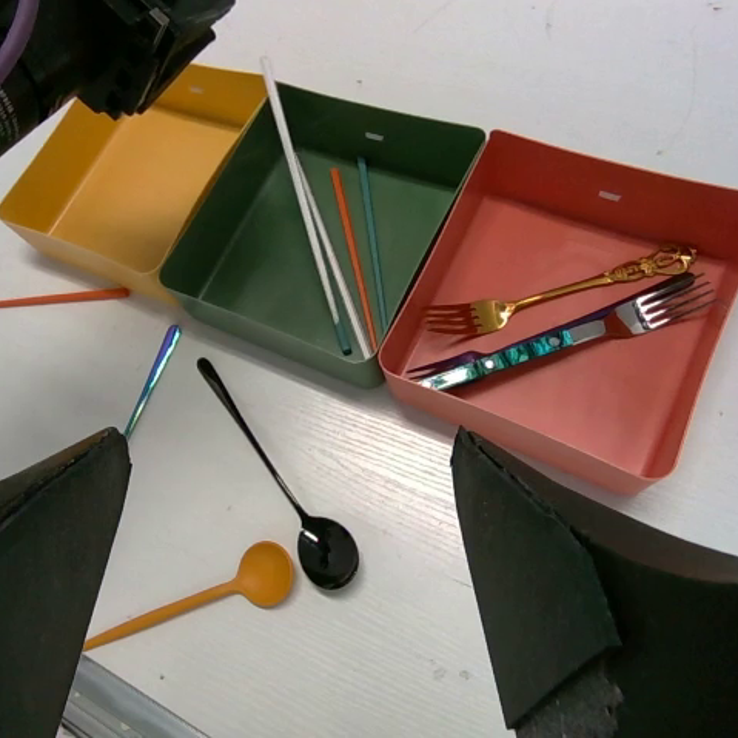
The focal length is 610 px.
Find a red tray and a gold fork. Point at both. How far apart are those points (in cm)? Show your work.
Red tray: pixel (546, 218), depth ≈ 46.6 cm
Gold fork: pixel (487, 315), depth ≈ 44.2 cm
Difference in the image plane ≈ 9.4 cm
Depth difference = 46.6 - 44.2 = 2.4 cm
Distance = √(difference in the image plane² + depth difference²) = √(9.4² + 2.4²) = 9.7 cm
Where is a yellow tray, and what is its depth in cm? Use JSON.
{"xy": [107, 197], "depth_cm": 57.2}
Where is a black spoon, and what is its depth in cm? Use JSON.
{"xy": [325, 546], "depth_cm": 39.6}
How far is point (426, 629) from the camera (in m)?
0.381
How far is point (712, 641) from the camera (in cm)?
5.4
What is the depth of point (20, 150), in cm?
62.6
